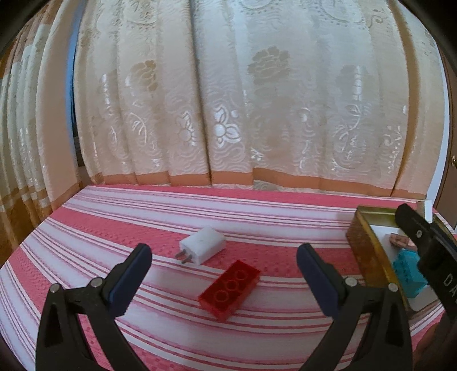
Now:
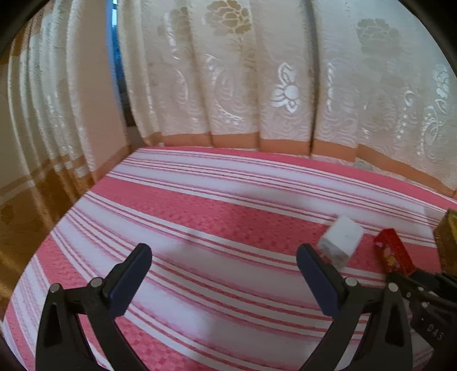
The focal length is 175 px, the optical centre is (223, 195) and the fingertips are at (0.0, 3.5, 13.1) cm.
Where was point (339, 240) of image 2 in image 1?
[193, 244]
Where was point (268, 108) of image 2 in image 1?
[170, 150]
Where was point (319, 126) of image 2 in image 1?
[211, 159]
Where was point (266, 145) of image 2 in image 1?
[174, 180]
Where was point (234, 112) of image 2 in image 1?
[148, 155]
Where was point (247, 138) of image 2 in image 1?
[160, 176]
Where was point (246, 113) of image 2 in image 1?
[157, 156]
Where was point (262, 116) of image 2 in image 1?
[167, 157]
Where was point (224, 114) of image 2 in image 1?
[142, 158]
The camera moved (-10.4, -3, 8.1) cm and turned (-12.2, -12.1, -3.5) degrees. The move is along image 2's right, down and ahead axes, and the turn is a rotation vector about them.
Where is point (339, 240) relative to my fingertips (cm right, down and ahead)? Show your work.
In image 1: (193, 244)
Lens distortion: too large to triangulate
Depth by eye ~ 13.1 cm
Right of the camera ~ 10.6 cm
Down from the camera ~ 4.1 cm
From the fingertips = (right, down, depth) - fingertips = (10.6, 4.1, 13.1) - (0.0, 3.5, 13.1) = (10.6, 0.6, 0.0) cm
Between the fingers? no
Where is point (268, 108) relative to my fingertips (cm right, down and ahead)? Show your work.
In image 1: (170, 150)
Lens distortion: too large to triangulate
Depth by eye ~ 25.5 cm
Right of the camera ~ 7.4 cm
Down from the camera ~ -14.2 cm
From the fingertips = (right, down, depth) - fingertips = (7.4, -14.2, 25.5) - (0.0, 3.5, 13.1) = (7.4, -17.7, 12.4) cm
Between the fingers? no
